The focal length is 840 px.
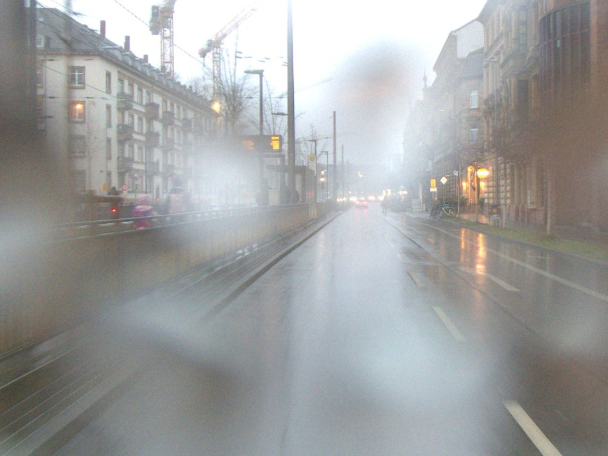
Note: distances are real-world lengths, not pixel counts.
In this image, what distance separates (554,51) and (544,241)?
12.5m

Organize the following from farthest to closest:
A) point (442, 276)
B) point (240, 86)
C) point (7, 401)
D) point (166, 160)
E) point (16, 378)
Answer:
point (442, 276) > point (240, 86) > point (166, 160) > point (16, 378) > point (7, 401)

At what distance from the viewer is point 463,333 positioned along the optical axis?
9.78 meters

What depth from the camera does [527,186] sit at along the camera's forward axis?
50.6 metres

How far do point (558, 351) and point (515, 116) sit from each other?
138ft

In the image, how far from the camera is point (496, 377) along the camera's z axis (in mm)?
7329

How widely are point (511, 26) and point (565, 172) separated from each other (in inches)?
457

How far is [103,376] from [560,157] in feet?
111

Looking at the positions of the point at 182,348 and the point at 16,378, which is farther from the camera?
the point at 182,348

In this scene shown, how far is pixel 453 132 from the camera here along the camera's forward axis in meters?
69.9

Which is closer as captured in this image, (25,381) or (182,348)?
(25,381)

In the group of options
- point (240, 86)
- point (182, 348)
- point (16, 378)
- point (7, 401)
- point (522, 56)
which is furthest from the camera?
point (522, 56)

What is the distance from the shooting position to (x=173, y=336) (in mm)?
8652

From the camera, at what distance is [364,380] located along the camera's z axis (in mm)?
7343

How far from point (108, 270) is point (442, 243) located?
2511 inches

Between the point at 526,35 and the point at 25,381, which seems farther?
the point at 526,35

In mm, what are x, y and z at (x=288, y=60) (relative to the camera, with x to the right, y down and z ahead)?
(-650, -6995, 36621)

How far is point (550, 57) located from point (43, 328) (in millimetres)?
35587

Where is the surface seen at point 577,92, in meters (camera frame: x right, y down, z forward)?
(14.44, -6.83, 43.30)

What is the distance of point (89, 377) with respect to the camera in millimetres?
6811

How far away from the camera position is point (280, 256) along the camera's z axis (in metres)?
20.5

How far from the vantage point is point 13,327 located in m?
5.97

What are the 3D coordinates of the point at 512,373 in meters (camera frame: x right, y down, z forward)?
(1.90, 1.27, 7.60)
